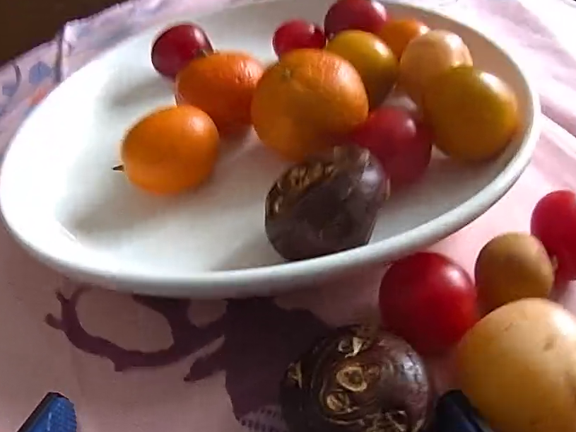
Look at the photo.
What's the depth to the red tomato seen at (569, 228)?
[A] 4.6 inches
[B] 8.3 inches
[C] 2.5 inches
[A] 4.6 inches
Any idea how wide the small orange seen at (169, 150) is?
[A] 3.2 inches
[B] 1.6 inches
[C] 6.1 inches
[B] 1.6 inches
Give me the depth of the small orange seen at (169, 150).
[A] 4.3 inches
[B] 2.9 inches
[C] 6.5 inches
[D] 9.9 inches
[C] 6.5 inches
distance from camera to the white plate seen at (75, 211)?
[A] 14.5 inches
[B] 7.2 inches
[B] 7.2 inches
